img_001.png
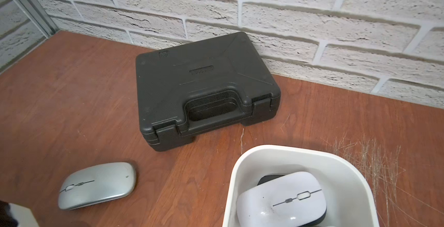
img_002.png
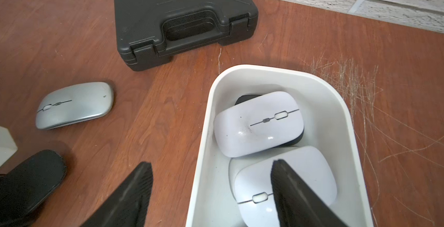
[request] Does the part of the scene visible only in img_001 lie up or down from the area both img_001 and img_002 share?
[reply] up
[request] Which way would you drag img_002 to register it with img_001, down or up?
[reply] down
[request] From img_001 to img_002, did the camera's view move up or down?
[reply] down
